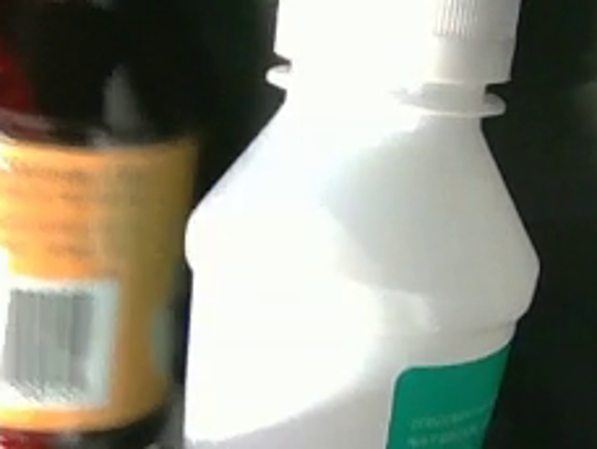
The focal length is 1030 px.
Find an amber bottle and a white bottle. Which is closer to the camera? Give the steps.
Amber bottle: pixel (43, 108), depth ≈ 14.1 cm
White bottle: pixel (361, 254), depth ≈ 11.3 cm
Compare the depths: 11.3 < 14.1
Closer: white bottle
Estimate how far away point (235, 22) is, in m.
0.16
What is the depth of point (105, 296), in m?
0.16
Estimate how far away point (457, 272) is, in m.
0.12
